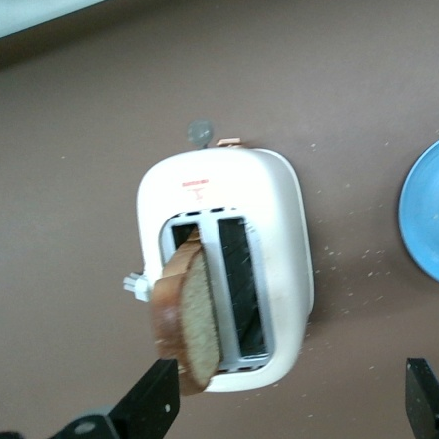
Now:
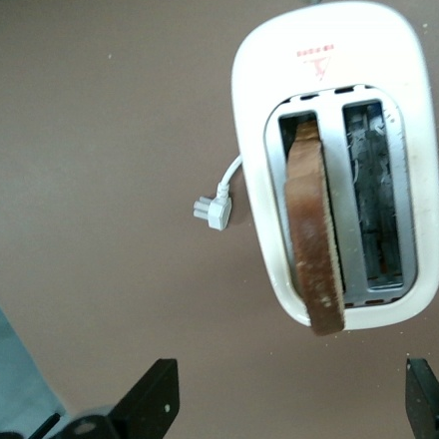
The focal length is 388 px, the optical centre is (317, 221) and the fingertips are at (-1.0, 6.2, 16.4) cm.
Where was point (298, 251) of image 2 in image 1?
[157, 332]
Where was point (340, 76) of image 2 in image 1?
[213, 200]
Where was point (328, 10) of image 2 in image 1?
[207, 155]
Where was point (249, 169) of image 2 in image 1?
[148, 263]
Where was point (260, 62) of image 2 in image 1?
[157, 188]
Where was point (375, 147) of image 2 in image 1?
[244, 248]
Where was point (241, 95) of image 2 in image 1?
[143, 210]
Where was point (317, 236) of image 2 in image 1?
[172, 321]
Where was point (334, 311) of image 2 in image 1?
[187, 377]
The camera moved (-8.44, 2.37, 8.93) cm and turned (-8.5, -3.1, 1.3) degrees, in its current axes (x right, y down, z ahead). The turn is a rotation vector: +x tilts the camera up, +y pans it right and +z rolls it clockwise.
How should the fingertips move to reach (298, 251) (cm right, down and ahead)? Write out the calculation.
Match in image 1: (157, 332)
Lens distortion: small
Without the rotation = (157, 332) rotated by (8.5, 3.1, -1.3) degrees = (187, 273)
Disparity in x = 187 − 298 = -111 px
Pixels from centre = 187 − 317 = -130 px
Depth = (focal length × move right − pixels from centre × move ahead) / disparity = (388 × (-8.44) − (-130) × 8.93) / (-111) = (-3274.72 − (-1160.9)) / (-111) = -2113.82 / (-111) = 19.0 cm
Right of the camera = (x − centre x) × depth / focal length = (298 − 317) × 19.0 / 388 = -0.9 cm
Down from the camera = (y − centre y) × depth / focal length = (251 − 221) × 19.0 / 388 = 1.5 cm
Offset = (right, down, depth) − fingertips = (-0.9, 1.5, 19.0) − (-1.0, 6.2, 16.4) = (0.1, -4.7, 2.6) cm
Is that point where the fingertips would close? no
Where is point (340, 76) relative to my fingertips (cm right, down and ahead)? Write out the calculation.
Match in image 1: (213, 200)
Lens distortion: small
Without the rotation = (213, 200) rotated by (8.5, 3.1, -1.3) degrees = (232, 144)
Disparity in x = 232 − 340 = -108 px
Pixels from centre = 232 − 317 = -85 px
Depth = (focal length × move right − pixels from centre × move ahead) / disparity = (388 × (-8.44) − (-85) × 8.93) / (-108) = (-3274.72 − (-759.05)) / (-108) = -2515.67 / (-108) = 23.3 cm
Right of the camera = (x − centre x) × depth / focal length = (340 − 317) × 23.3 / 388 = 1.4 cm
Down from the camera = (y − centre y) × depth / focal length = (76 − 221) × 23.3 / 388 = -8.7 cm
Offset = (right, down, depth) − fingertips = (1.4, -8.7, 23.3) − (-1.0, 6.2, 16.4) = (2.4, -14.9, 6.9) cm
Is that point where the fingertips would close? no
